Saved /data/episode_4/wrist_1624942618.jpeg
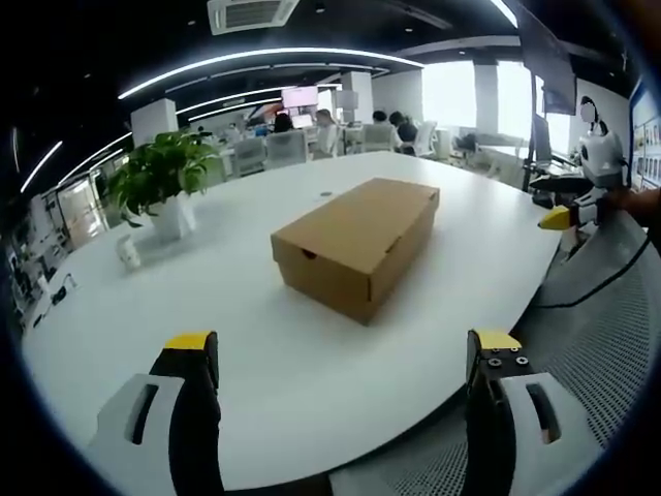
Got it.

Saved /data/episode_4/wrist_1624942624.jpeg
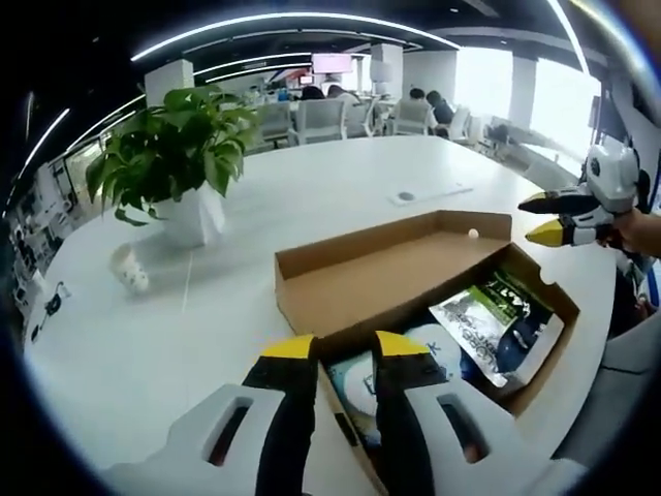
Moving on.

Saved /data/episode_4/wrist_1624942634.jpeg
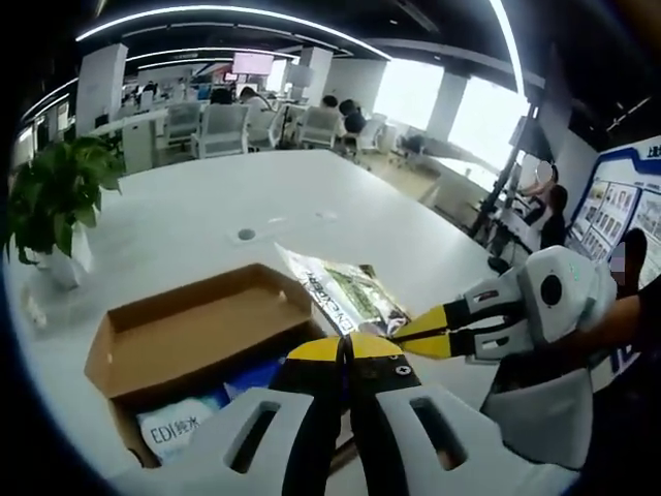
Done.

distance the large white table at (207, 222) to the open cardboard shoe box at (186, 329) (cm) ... 32
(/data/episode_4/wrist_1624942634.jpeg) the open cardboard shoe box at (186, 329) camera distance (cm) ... 23
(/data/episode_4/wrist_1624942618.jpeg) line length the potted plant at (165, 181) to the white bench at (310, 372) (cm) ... 54
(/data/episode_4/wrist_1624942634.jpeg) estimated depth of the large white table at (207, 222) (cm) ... 47
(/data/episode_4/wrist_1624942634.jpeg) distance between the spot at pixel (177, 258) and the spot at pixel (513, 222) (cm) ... 119
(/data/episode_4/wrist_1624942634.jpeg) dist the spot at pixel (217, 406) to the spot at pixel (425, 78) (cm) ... 575
